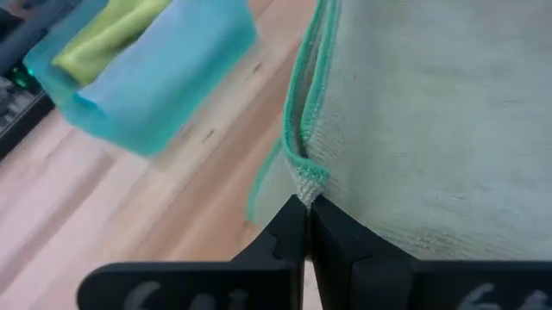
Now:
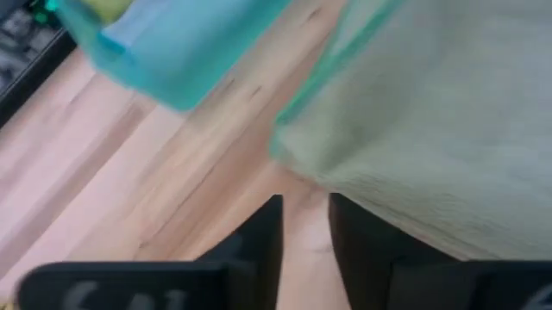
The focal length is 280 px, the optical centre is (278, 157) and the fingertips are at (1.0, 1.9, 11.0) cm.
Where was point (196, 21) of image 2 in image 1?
[157, 80]
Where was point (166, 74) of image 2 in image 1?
[131, 124]
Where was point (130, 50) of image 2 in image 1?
[101, 106]
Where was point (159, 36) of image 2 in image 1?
[125, 93]
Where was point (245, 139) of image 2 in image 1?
[200, 174]
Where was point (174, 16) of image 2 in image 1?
[138, 77]
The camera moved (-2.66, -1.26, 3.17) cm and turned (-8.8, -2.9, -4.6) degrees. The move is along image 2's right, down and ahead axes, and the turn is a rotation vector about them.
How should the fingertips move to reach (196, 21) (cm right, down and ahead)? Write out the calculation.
Match in image 1: (157, 80)
Lens distortion: small
Corrected for the turn = (157, 80) rotated by (8.8, 2.9, 4.6) degrees = (175, 24)
Shift in x = 175 - 196 = -21 px
Pixels from centre = 175 - 278 = -103 px
Depth = (focal length · move right - pixels from centre · move ahead) / shift = (280 · (-2.66) - (-103) · 3.17) / (-21) = (-744.8 - (-326.51)) / (-21) = -418.29 / (-21) = 19.9 cm
Right of the camera = (x - centre x) · depth / focal length = (196 - 278) · 19.9 / 280 = -5.8 cm
Down from the camera = (y - centre y) · depth / focal length = (21 - 157) · 19.9 / 280 = -9.7 cm
Offset = (right, down, depth) - fingertips = (-5.8, -9.7, 19.9) - (1.0, 1.9, 11.0) = (-6.8, -11.6, 8.9) cm
Between the fingers? no
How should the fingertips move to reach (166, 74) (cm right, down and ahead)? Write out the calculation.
Match in image 1: (131, 124)
Lens distortion: small
Corrected for the turn = (131, 124) rotated by (8.8, 2.9, 4.6) degrees = (149, 69)
Shift in x = 149 - 166 = -17 px
Pixels from centre = 149 - 278 = -129 px
Depth = (focal length · move right - pixels from centre · move ahead) / shift = (280 · (-2.66) - (-129) · 3.17) / (-17) = (-744.8 - (-408.93)) / (-17) = -335.87 / (-17) = 19.8 cm
Right of the camera = (x - centre x) · depth / focal length = (166 - 278) · 19.8 / 280 = -7.9 cm
Down from the camera = (y - centre y) · depth / focal length = (74 - 157) · 19.8 / 280 = -5.9 cm
Offset = (right, down, depth) - fingertips = (-7.9, -5.9, 19.8) - (1.0, 1.9, 11.0) = (-8.9, -7.8, 8.8) cm
Between the fingers? no
